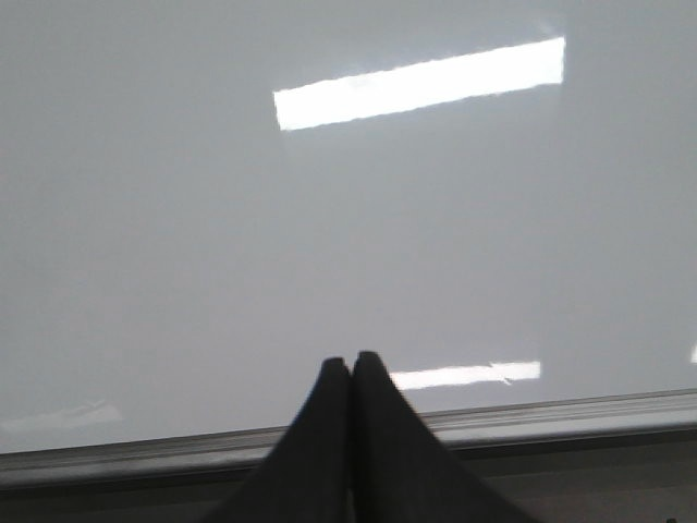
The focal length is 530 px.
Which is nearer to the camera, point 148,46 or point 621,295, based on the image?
point 621,295

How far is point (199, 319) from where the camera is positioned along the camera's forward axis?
1.141ft

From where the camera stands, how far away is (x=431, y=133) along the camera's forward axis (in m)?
0.35

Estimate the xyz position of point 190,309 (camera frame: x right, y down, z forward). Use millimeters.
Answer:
(-107, 39, 351)

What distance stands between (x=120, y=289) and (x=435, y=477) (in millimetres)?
336

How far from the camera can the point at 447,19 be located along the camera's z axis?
1.221ft

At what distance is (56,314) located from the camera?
0.36 meters

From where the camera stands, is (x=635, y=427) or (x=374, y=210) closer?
(x=635, y=427)

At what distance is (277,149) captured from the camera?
36.9 centimetres

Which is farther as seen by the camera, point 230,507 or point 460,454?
point 460,454

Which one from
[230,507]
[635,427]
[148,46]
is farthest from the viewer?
[148,46]

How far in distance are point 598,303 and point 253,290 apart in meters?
0.21

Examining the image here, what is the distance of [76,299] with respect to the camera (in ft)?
1.20

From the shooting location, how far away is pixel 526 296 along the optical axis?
32.2 centimetres

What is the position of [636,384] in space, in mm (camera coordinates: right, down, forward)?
(161, 76, 305)

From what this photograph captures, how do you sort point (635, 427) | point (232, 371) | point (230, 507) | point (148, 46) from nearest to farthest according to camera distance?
point (230, 507)
point (635, 427)
point (232, 371)
point (148, 46)

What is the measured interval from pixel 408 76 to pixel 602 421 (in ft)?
0.81

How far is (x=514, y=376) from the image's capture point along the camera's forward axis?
314mm

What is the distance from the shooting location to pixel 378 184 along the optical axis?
351 mm

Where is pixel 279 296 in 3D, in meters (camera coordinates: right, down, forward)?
(-0.047, 0.030, 0.344)

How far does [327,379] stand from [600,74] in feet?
1.07

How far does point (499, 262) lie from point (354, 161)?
0.377ft

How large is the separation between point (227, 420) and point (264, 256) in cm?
10.4
